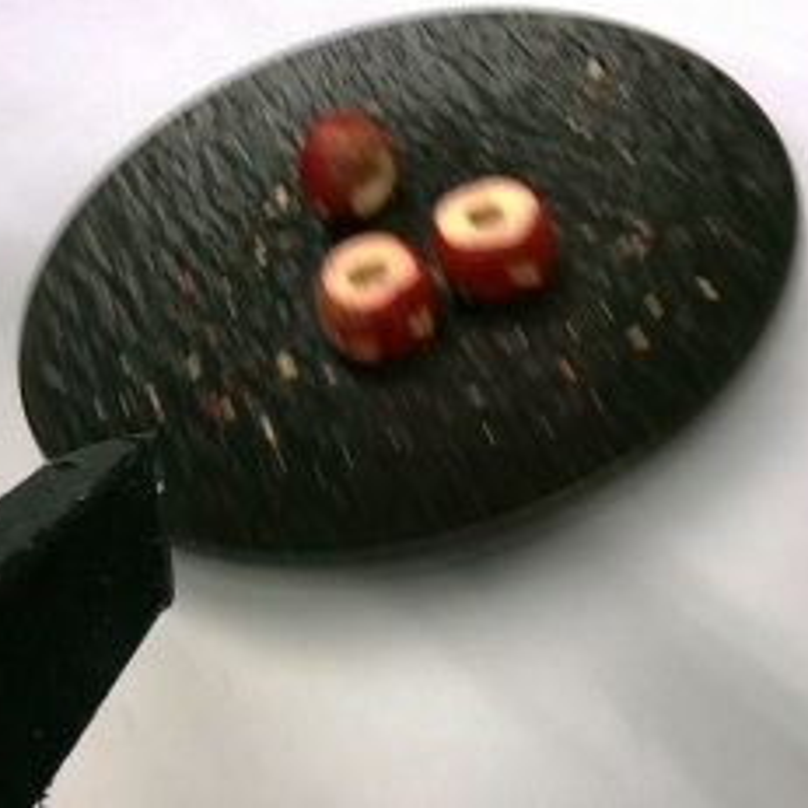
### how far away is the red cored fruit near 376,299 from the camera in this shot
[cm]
Estimated at 17.9 cm.

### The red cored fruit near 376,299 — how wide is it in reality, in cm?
roughly 2.8 cm

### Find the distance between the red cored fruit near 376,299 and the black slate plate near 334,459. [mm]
The distance is about 39 mm.

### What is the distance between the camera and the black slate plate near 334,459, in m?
The camera is 0.171 m from the black slate plate near 334,459.

